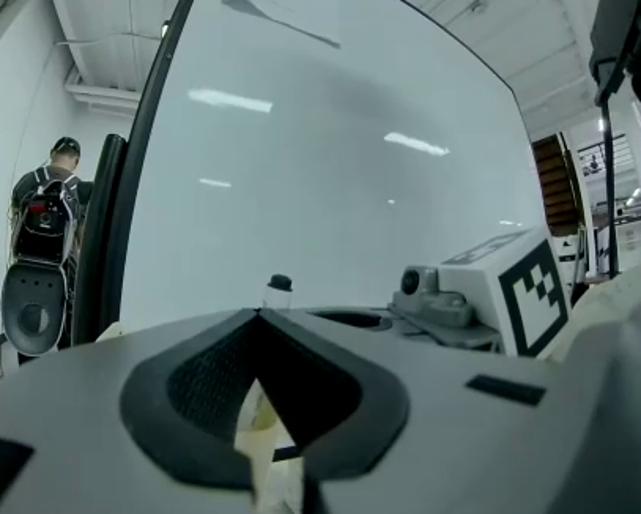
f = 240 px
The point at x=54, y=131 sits 39.8 inches from the camera.
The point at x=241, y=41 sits 6.5 inches from the camera.
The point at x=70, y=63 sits 32.3 inches from the camera.
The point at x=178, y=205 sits 5.9 inches from the camera.
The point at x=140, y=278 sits 5.5 inches from the camera.
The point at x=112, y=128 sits 56.3 inches from the camera.
